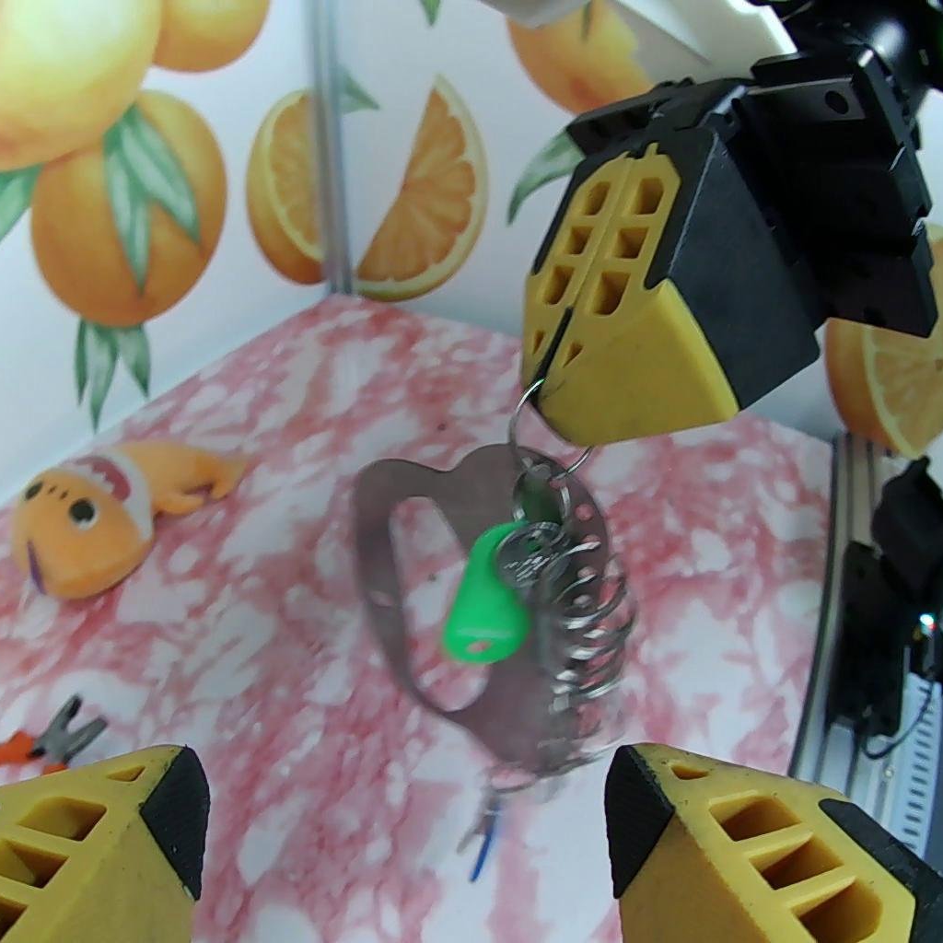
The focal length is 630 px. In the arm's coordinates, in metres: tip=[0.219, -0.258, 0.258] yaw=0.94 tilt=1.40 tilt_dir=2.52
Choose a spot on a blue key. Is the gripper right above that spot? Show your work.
Blue key: at (487, 834)
Where the gripper would land: below the image
Gap right in the image ~ 0.046 m
Gap up in the image ~ 0.071 m
Image right, in the arm's axes = (cos(yaw), sin(yaw)) = (cos(0.94), sin(0.94)) = (0.590, 0.808)
Image up, in the arm's axes = (-sin(yaw), cos(yaw)) = (-0.808, 0.590)
Move = gap right * image right + gap up * image up = 0.046 * (0.590, 0.808) + 0.071 * (-0.808, 0.590) = (-0.030, 0.079) m
Target = tip + move = (0.219, -0.258) + (-0.030, 0.079) = (0.189, -0.179) m
Length of the move = sqrt((-0.030)**2 + 0.079**2) = 0.085 m
Lined up (within 0.02 m)? 0.085 >= 0.02, so no
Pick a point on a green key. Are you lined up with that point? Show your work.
Green key: at (484, 603)
Where the gripper would land: below the image
Gap right in the image ~ 0.025 m
Gap up in the image ~ 0.048 m
Image right, in the arm's axes = (cos(yaw), sin(yaw)) = (cos(0.94), sin(0.94)) = (0.590, 0.808)
Image up, in the arm's axes = (-sin(yaw), cos(yaw)) = (-0.808, 0.590)
Move = gap right * image right + gap up * image up = 0.025 * (0.590, 0.808) + 0.048 * (-0.808, 0.590) = (-0.024, 0.049) m
Target = tip + move = (0.219, -0.258) + (-0.024, 0.049) = (0.195, -0.209) m
Length of the move = sqrt((-0.024)**2 + 0.049**2) = 0.055 m
Lined up (within 0.02 m)? 0.055 >= 0.02, so no
